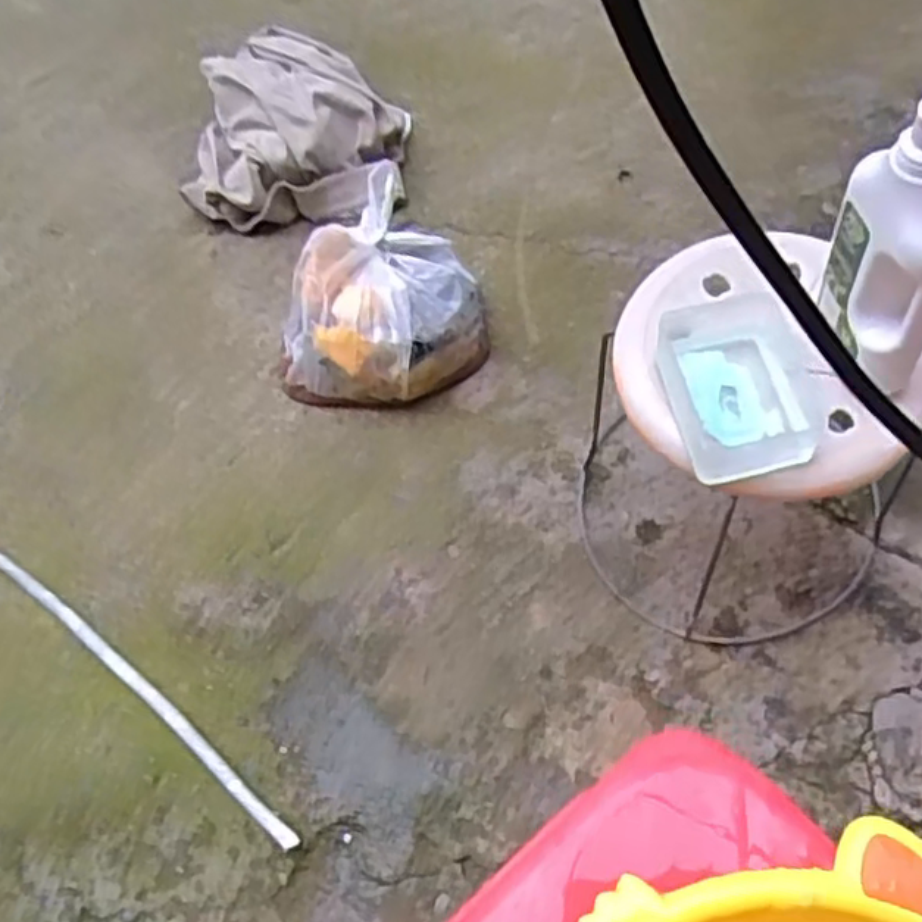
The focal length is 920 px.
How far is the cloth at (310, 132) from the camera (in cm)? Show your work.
Endpoints: (199, 134), (411, 133)
Real size ≈ 30.4 cm
Size in pixels = √((411 - 199)² + (134 - 133)²) = 212 px
Distance = focal length × real size / size in pixels = 920 × 30.4 / 212 = 131.9 cm
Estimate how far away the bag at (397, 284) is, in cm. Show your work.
Endpoints: (385, 161), (385, 407)
Real size ≈ 31.5 cm
Size in pixels = 407 - 161 = 246 px
Distance = focal length × real size / size in pixels = 920 × 31.5 / 246 = 117.8 cm
